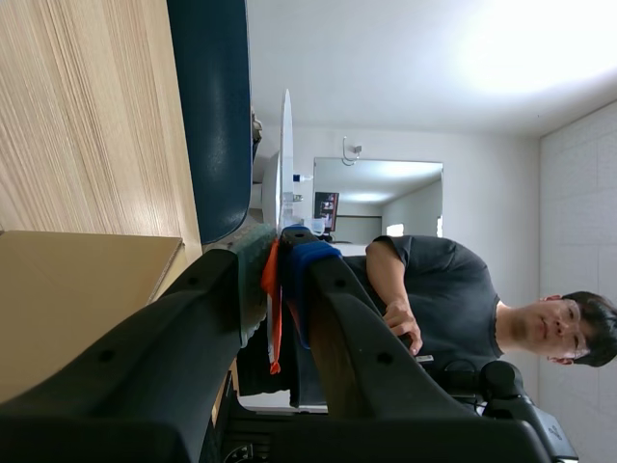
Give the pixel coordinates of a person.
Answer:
(434,290)

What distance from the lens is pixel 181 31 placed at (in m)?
0.465

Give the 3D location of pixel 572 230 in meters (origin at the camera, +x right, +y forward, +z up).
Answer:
(1.498, 2.169, -0.005)

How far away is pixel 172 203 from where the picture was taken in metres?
0.466

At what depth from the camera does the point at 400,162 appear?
2491mm

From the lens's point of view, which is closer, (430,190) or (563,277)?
(563,277)

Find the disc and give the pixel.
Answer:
[286, 164]

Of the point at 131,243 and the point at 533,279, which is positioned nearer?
the point at 131,243

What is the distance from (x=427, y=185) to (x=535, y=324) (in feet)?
5.911

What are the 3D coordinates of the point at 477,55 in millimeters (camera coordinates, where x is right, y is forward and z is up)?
(700, 1602, 745)

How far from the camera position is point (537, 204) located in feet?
8.046

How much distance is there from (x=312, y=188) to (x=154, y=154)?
215.1 centimetres

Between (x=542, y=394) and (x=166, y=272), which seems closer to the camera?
(x=166, y=272)

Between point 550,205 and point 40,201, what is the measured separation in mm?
2688

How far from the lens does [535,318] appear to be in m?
0.972

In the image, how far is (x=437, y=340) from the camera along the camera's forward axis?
989 mm

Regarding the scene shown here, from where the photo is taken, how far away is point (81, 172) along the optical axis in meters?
0.280

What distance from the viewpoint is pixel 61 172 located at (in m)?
0.258

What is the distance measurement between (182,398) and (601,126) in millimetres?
2539
